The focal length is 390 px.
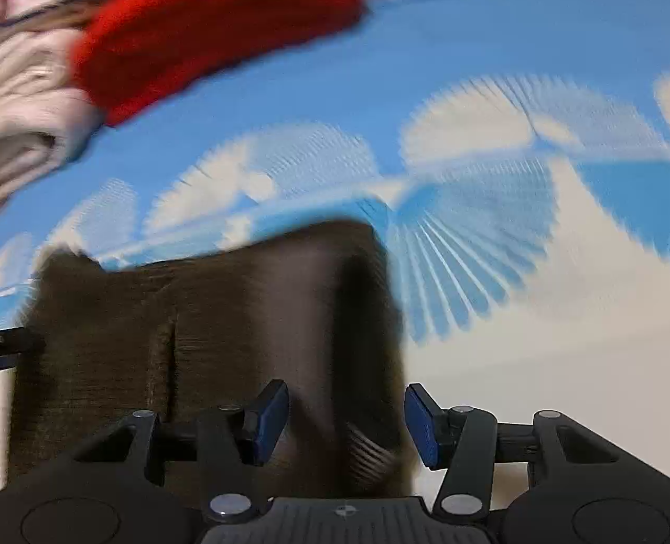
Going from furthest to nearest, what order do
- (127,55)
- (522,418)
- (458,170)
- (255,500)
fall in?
(127,55) > (458,170) > (522,418) > (255,500)

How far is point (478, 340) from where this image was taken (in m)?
0.233

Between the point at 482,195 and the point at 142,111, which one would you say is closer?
the point at 482,195

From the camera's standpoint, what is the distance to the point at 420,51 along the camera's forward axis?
492 mm

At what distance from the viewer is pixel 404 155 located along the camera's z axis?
0.358 metres

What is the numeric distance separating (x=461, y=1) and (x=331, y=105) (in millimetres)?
416

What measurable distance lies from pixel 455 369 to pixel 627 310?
0.126 meters

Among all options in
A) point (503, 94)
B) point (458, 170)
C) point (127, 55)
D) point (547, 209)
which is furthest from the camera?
point (127, 55)

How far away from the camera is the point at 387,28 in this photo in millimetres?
582

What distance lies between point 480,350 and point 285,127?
358 millimetres

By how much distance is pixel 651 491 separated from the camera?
0.045m

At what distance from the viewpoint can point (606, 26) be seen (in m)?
0.429

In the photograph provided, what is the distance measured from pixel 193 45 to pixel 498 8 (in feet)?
1.809

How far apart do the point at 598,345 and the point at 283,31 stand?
0.678 meters

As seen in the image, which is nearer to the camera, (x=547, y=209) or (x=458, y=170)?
(x=547, y=209)

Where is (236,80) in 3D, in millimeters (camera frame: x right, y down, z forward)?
(-176, -341, 629)

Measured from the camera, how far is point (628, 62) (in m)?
0.359

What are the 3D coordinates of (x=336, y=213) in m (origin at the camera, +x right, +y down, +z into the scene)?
(0.001, -0.051, 0.339)

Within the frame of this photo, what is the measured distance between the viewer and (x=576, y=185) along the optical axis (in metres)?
0.276

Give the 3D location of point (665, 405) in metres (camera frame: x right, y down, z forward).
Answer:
(0.196, 0.076, 0.162)

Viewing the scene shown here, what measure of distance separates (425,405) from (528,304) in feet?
0.541

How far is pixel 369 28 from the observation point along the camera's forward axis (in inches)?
23.78

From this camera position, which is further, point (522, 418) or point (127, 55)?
point (127, 55)
